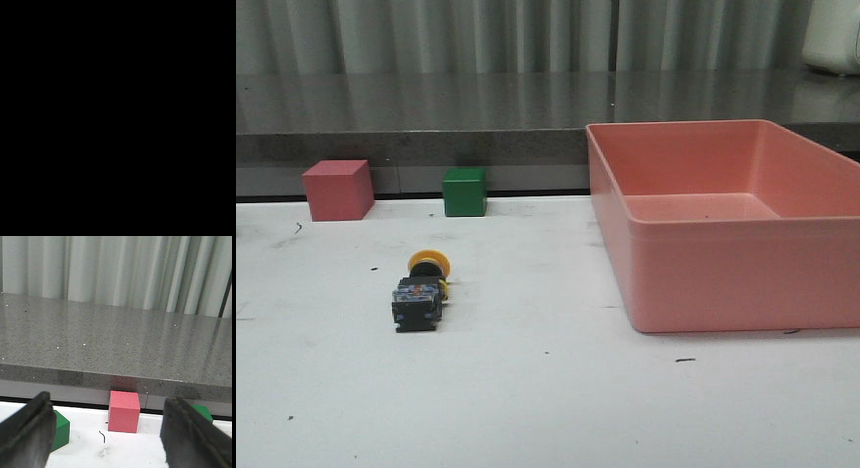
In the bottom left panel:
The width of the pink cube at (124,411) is 6.2 cm.
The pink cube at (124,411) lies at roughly 52.2 cm from the camera.
